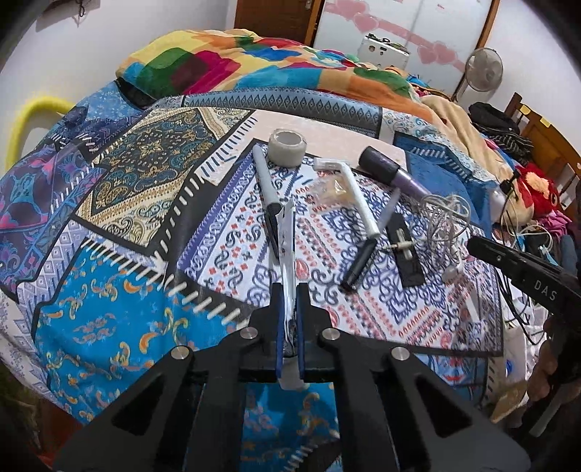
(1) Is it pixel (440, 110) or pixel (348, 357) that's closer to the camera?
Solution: Pixel (348, 357)
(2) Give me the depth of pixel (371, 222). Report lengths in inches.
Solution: 6.1 inches
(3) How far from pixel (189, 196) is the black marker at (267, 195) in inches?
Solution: 2.5 inches
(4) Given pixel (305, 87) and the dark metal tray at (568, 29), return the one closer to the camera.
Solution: This image doesn't seem to have a dark metal tray in it.
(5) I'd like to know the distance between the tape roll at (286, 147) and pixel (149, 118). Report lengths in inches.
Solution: 9.0 inches
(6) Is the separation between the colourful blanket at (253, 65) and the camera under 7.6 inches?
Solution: No
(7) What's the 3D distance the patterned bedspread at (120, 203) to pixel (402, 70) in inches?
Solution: 47.9 inches
